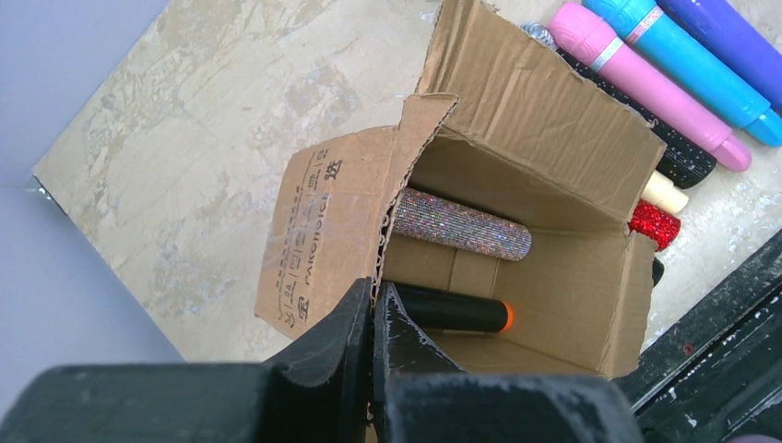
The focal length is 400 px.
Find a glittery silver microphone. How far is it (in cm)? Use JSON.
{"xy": [432, 221], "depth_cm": 30.4}
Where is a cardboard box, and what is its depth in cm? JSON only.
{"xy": [541, 154], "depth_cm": 24.4}
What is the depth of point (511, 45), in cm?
20.4
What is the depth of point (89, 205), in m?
0.534
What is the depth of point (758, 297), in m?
0.389
